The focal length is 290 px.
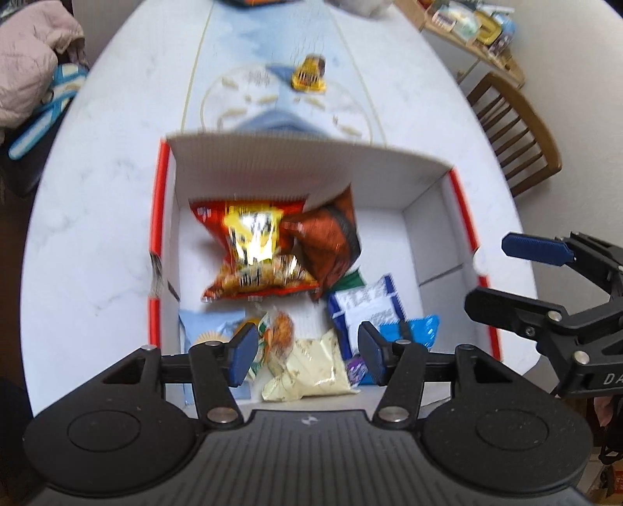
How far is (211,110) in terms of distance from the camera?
33.7cm

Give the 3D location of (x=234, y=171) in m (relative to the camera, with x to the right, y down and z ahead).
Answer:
(-0.066, -0.078, 0.246)

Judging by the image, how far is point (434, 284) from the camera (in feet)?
1.01

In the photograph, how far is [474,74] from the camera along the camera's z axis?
82.3 cm

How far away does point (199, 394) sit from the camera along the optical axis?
0.07 metres

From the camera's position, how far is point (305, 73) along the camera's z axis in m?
0.38

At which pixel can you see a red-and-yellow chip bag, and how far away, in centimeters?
[253, 253], 22.7 centimeters

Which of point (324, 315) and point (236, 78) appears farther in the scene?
point (236, 78)

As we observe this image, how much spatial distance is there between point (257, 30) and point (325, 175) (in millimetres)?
413

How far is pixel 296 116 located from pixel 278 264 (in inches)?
9.57

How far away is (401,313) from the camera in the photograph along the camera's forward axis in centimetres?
28.7

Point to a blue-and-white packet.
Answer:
(366, 307)

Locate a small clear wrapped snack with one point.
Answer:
[278,331]

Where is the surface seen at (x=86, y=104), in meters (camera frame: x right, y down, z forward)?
(-0.323, -0.226, 0.284)

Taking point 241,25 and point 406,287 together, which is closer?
point 406,287

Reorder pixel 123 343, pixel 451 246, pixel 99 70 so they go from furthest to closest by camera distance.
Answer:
pixel 99 70 → pixel 451 246 → pixel 123 343

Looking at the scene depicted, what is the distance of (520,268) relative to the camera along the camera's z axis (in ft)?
1.38

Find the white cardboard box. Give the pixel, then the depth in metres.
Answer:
(272,167), 0.250 metres

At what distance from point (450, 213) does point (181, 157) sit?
264mm

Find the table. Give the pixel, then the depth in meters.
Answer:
(97, 194), 0.259 meters

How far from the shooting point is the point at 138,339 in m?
0.23

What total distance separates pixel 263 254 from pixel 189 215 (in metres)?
0.11

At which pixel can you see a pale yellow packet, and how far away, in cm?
(311, 373), 23.7 cm
